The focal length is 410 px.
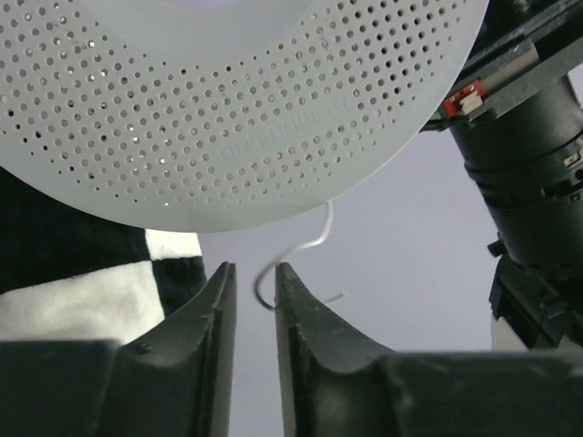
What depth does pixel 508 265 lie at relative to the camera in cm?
29.4

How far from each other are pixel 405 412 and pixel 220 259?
27.63 inches

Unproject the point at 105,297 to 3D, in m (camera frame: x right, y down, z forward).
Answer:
(-0.155, 0.066, 0.324)

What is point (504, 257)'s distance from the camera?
0.295 m

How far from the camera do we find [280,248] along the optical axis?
2.353 feet

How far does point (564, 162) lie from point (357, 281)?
53.5cm

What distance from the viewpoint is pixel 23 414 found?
28mm

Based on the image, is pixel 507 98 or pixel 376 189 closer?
pixel 507 98

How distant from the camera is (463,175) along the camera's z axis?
2.297ft

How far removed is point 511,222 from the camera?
233 millimetres

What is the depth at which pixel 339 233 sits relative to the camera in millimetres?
712

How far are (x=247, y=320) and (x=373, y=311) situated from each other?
22.5 cm

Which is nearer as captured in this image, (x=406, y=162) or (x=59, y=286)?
(x=59, y=286)

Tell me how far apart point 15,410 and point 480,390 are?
35 millimetres

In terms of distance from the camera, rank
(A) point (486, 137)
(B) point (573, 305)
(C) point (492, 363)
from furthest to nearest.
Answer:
(B) point (573, 305), (A) point (486, 137), (C) point (492, 363)

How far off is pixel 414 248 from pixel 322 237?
0.518ft

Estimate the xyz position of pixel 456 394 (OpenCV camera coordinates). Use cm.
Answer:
(1.3, 1.3, 3.2)

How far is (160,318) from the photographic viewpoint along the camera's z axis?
36.2 cm

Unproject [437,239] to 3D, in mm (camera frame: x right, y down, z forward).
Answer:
(247, 36, 715)

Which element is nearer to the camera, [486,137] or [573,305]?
[486,137]

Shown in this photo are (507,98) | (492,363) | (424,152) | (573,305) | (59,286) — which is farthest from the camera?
(424,152)

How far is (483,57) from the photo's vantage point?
0.619ft

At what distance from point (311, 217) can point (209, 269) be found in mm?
203
